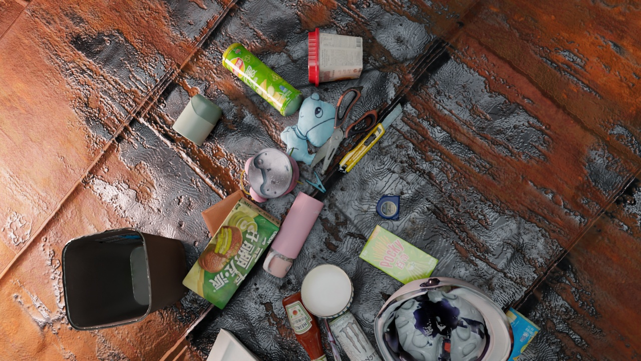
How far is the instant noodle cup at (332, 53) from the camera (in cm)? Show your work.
Edge pixels: (316, 27), (316, 86)
Actual span parallel to the image plane ≈ 13.8 cm
Span in the image = 86 − 27 = 59 px
Focal length ≈ 460 px
Depth = focal length × actual span ÷ span in the image = 460 × 13.8 ÷ 59 = 107.6 cm
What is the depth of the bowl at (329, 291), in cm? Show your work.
Edge pixels: (326, 264), (326, 318)
Actual span parallel to the image plane ≈ 12.1 cm
Span in the image = 318 − 264 = 54 px
Depth = focal length × actual span ÷ span in the image = 460 × 12.1 ÷ 54 = 103.1 cm
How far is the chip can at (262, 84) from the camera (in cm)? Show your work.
Edge pixels: (226, 49), (298, 108)
Actual span parallel to the image plane ≈ 22.7 cm
Span in the image = √((298 − 226)² + (108 − 49)²) = 93 px
Depth = focal length × actual span ÷ span in the image = 460 × 22.7 ÷ 93 = 112.3 cm
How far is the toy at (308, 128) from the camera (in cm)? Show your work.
Edge pixels: (328, 103), (290, 155)
Actual span parallel to the image plane ≈ 15.4 cm
Span in the image = √((328 − 290)² + (155 − 103)²) = 64 px
Depth = focal length × actual span ÷ span in the image = 460 × 15.4 ÷ 64 = 110.7 cm
